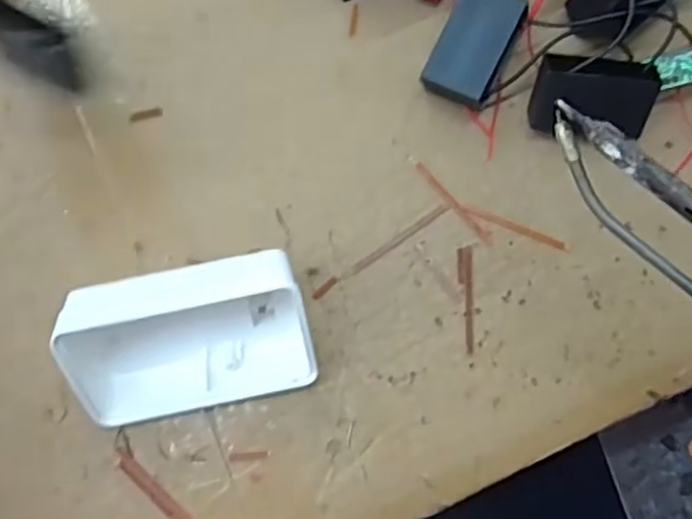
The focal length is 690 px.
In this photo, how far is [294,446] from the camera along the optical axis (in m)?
0.287

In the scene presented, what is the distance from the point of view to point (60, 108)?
0.313 m

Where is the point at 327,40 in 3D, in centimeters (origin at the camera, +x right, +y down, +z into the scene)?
(-0.9, -10.2, 32.4)

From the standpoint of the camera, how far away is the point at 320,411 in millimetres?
289

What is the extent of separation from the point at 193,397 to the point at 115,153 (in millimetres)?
117

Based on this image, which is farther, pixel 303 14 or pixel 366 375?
pixel 303 14

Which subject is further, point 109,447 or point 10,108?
point 10,108

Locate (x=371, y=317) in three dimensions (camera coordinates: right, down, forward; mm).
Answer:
(10, 25, 298)

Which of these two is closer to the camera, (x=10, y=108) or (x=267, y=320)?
(x=267, y=320)

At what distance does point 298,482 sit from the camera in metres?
0.284

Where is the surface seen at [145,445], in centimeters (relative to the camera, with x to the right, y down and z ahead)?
(-8.3, 7.7, 28.6)

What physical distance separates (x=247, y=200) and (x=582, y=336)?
15.8 centimetres

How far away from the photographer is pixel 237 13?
1.075 ft

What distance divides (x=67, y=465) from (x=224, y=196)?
0.131 metres

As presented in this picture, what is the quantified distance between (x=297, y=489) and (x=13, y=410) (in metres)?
0.124

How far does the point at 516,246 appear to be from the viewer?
1.003 ft

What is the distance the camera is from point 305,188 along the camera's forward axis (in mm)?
310

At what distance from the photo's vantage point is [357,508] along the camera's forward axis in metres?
0.281

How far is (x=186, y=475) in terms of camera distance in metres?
0.283

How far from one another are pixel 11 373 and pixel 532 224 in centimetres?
23.4

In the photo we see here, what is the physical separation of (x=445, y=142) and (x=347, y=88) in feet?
0.169
